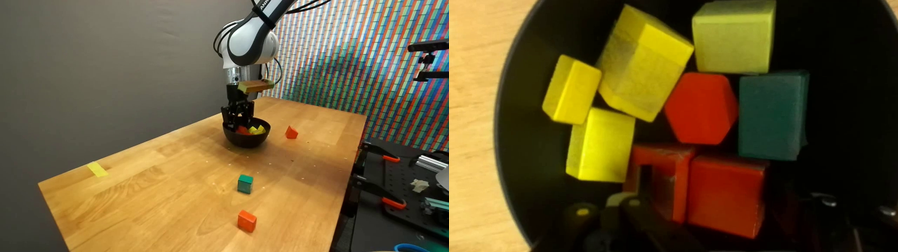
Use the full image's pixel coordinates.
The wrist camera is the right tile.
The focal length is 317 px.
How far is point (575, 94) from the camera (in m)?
0.138
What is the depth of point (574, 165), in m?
0.155
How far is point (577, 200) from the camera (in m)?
0.169
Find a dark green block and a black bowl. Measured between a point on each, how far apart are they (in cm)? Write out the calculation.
Dark green block: at (768, 116), depth ≈ 15.7 cm
Black bowl: at (522, 142), depth ≈ 13.7 cm
Offset in the image plane ≈ 11.4 cm
Depth offset = 15.7 − 13.7 = 2.0 cm
Straight-line distance = √(offset in the image plane² + depth offset²) = √(11.4² + 2.0²) = 11.6 cm
